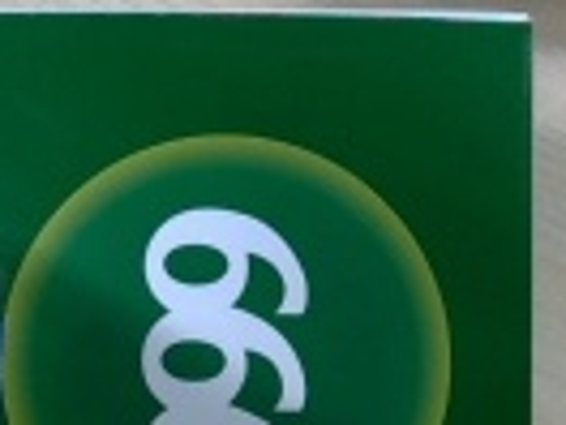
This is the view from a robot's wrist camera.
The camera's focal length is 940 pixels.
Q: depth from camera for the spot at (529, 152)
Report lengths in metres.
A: 0.114
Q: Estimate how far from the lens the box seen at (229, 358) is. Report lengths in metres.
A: 0.111
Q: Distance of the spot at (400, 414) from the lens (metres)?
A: 0.111
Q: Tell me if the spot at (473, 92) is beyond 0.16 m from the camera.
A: nope
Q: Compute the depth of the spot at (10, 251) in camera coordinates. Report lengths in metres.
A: 0.111
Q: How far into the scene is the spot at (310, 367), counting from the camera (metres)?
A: 0.111
